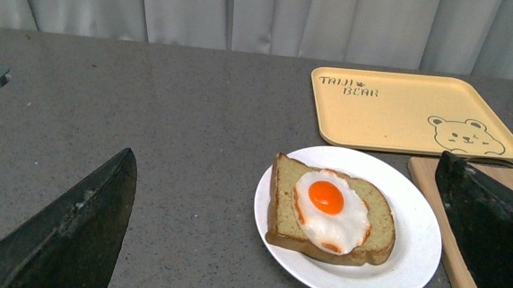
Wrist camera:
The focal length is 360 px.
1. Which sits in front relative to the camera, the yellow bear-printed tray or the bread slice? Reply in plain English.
Of the bread slice and the yellow bear-printed tray, the one nearer the lens is the bread slice.
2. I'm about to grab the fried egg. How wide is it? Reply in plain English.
The fried egg has a width of 8.5cm.
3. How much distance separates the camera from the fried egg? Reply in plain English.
From the viewpoint of this photo, the fried egg is 36.3cm away.
